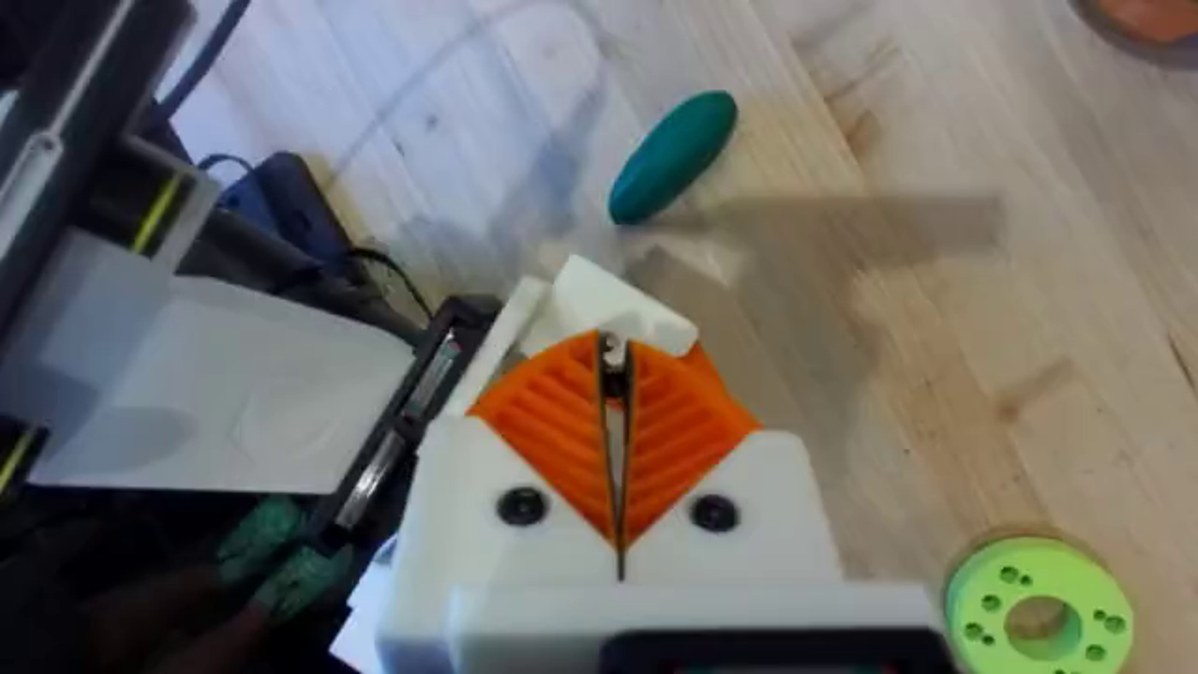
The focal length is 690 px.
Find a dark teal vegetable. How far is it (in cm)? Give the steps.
Position in the image: (684, 143)
Edges: (612, 216), (731, 97)
Apparent span = √((731 - 612)² + (216 - 97)²) = 168 px
True span ≈ 8.8 cm
Distance = focal length · true span / apparent span = 690 · 8.8 / 168 = 36.1 cm
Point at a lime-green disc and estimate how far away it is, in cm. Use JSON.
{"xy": [1021, 570], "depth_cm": 36.5}
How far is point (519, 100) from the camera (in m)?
0.401
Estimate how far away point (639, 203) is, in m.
0.372
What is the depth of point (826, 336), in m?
0.386
